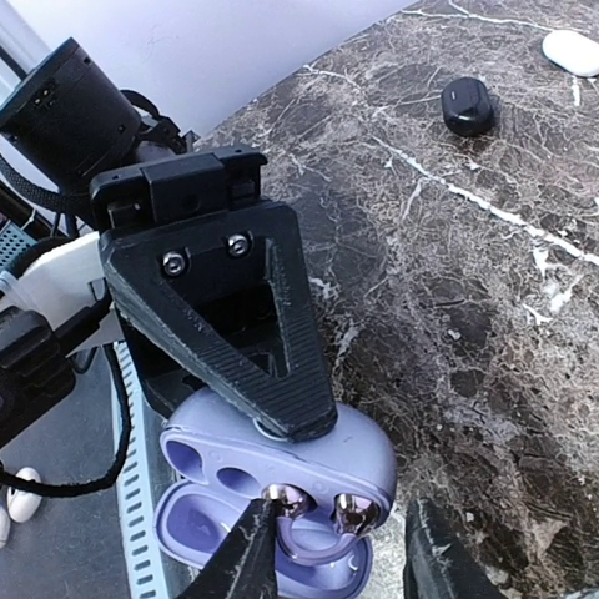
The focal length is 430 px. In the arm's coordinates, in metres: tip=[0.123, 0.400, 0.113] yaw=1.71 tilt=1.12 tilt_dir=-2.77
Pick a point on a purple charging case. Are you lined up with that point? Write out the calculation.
Purple charging case: pixel (227, 458)
Where the gripper would land if lowered vertically: (344, 518)
Gap right in the image: about -0.023 m
Gap up in the image: about 0.013 m
Image right, in the arm's axes = (cos(yaw), sin(yaw)) = (cos(1.71), sin(1.71)) = (-0.139, 0.990)
Image up, in the arm's axes = (-sin(yaw), cos(yaw)) = (-0.990, -0.139)
Move = gap right * image right + gap up * image up = -0.023 * (-0.139, 0.990) + 0.013 * (-0.990, -0.139) = (-0.010, -0.025) m
Target = tip + move = (0.123, 0.400) + (-0.010, -0.025) = (0.113, 0.375) m
Distance to move = sqrt((-0.010)^2 + (-0.025)^2) = 0.027 m
Lined up (within 0.02 m)? 0.027 >= 0.02, so no
